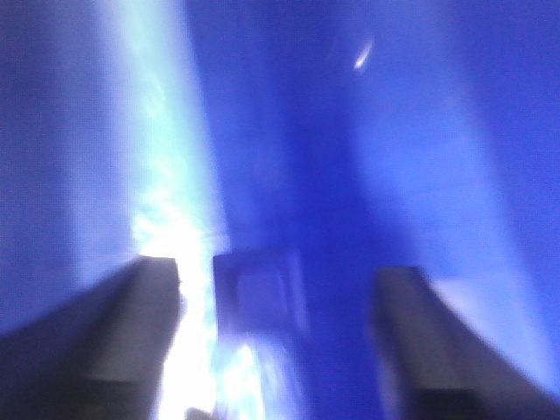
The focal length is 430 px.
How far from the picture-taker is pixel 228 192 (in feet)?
0.97

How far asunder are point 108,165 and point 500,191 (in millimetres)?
266

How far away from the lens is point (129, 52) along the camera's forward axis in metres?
0.32

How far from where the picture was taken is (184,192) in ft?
0.96

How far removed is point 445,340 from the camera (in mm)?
81

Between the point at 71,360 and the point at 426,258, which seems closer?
the point at 71,360

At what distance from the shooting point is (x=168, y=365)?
10.66 inches

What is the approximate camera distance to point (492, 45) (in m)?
0.28

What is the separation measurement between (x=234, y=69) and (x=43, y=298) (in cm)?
19.8

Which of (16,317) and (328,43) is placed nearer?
(16,317)

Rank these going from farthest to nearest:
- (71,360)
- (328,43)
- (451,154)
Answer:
(328,43)
(451,154)
(71,360)

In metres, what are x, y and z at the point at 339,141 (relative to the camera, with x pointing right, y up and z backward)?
(0.050, 0.035, -0.307)

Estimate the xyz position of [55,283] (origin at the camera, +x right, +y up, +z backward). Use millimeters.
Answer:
(-133, -57, -269)

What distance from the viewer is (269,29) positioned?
12.90 inches

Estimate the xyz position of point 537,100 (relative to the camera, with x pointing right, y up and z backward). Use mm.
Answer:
(156, 53, -254)

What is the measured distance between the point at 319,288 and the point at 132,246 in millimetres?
125

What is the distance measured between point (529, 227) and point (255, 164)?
0.591ft

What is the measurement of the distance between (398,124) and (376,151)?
27mm

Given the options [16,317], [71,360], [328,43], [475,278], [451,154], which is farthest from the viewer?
[328,43]

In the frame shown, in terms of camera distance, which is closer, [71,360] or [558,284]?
[71,360]

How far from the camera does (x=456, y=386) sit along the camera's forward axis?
70 mm

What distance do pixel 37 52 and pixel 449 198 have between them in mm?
304

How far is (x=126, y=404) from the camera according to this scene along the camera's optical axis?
76mm
